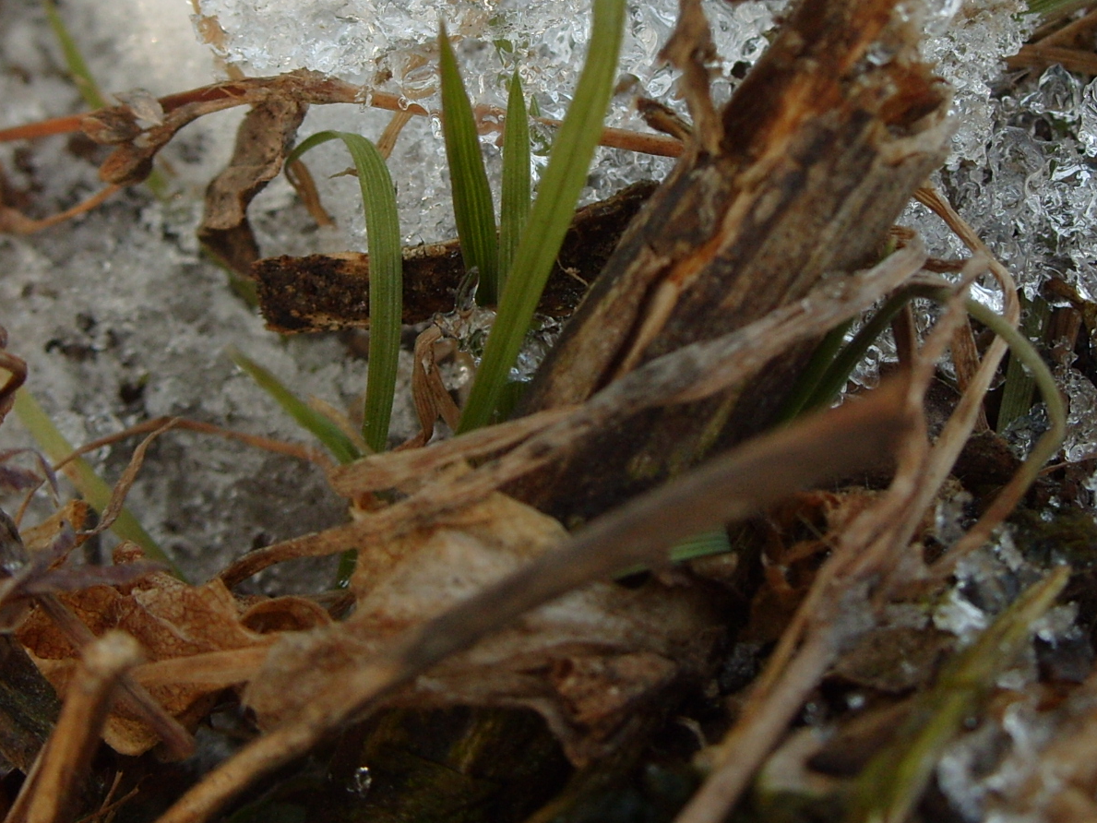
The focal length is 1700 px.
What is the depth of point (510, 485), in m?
0.112
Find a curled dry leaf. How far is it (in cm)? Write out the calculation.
Pixel: (514, 661)
Endpoints: (284, 637), (715, 637)
Apparent span = 715 − 284 = 431 px
Physical span ≈ 2.8 cm
Distance from the camera = focal length × physical span / apparent span = 1700 × 2.8 / 431 = 11.0 cm
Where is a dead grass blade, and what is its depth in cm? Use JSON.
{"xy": [517, 596], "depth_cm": 9.6}
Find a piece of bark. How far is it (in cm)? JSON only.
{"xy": [751, 216], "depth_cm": 11.4}
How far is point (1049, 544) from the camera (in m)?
0.123
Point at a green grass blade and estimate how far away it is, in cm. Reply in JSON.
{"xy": [557, 165], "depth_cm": 11.9}
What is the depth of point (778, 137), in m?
0.114
